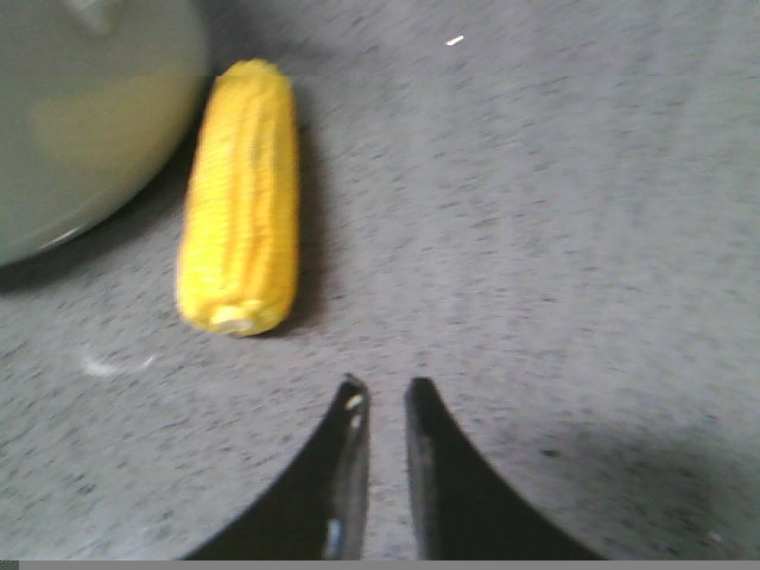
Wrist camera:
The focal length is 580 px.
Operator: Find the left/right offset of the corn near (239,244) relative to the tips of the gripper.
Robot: From here, 5.8 centimetres left.
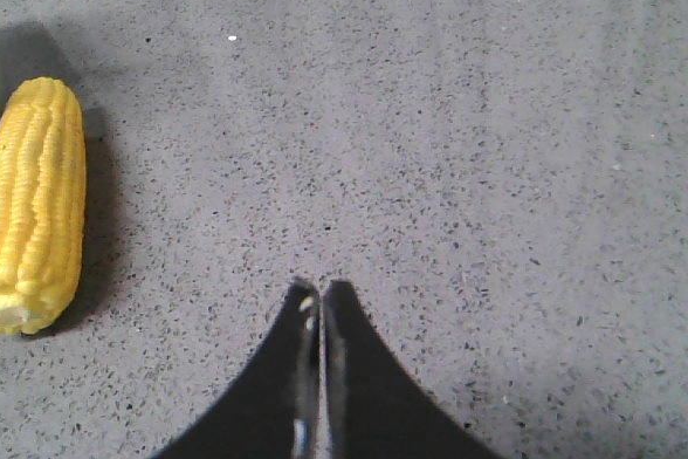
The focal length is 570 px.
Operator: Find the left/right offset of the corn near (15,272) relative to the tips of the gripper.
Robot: From here, 12.0 centimetres left.
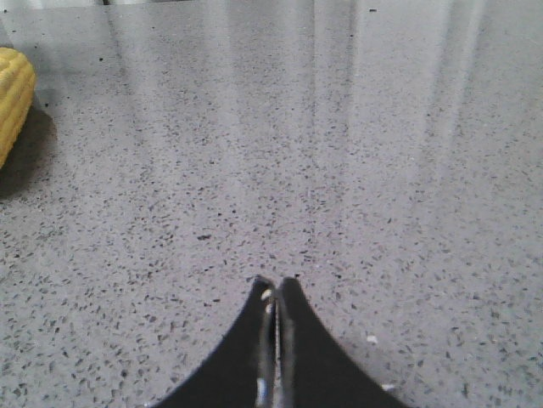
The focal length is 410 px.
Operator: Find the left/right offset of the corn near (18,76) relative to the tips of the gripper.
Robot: From here, 16.9 centimetres left.
